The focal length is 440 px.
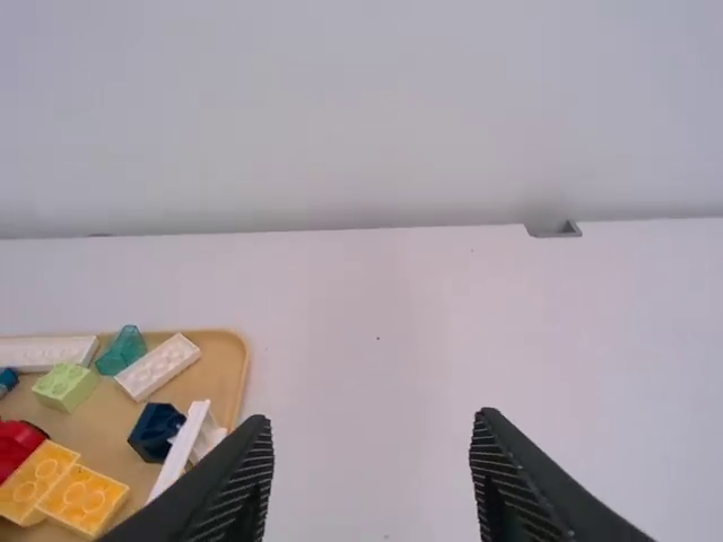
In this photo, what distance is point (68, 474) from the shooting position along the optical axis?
0.296 metres

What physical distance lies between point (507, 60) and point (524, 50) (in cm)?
1.9

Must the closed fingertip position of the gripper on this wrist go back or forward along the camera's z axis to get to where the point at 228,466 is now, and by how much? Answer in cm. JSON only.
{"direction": "back", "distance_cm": 2.7}

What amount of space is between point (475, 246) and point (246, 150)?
288 millimetres

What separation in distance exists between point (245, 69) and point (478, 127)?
0.260 meters

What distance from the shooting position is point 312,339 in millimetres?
417

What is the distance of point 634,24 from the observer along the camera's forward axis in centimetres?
44.2

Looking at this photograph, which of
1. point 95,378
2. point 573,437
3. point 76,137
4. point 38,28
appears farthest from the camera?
point 76,137

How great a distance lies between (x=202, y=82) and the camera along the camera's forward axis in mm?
458

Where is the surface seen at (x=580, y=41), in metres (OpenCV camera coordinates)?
(0.215, -0.241, 0.449)

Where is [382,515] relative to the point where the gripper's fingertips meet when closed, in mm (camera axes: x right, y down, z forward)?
(7, 129, 204)

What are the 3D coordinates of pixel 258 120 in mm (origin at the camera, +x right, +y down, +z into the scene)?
(-125, -171, 485)

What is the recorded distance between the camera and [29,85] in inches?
17.68

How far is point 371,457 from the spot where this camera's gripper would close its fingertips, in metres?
0.256

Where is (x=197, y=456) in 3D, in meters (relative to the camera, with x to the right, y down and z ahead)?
(-0.125, 0.130, 0.314)

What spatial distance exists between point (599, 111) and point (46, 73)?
23.22 inches

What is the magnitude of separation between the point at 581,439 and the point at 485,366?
0.093 metres

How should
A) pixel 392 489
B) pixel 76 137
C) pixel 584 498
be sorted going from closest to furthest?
pixel 584 498 < pixel 392 489 < pixel 76 137

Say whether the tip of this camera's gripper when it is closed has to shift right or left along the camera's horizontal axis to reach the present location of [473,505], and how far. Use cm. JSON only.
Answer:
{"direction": "right", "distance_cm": 7.1}

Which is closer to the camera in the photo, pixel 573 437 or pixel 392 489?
pixel 392 489

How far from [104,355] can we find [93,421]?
2.15 inches

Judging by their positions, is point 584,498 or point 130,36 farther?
point 130,36

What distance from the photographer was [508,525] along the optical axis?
0.247 feet

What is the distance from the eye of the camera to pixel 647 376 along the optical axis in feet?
1.255

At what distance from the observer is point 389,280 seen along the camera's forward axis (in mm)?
479

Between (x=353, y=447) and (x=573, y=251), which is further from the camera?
(x=573, y=251)

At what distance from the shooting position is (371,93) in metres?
0.473
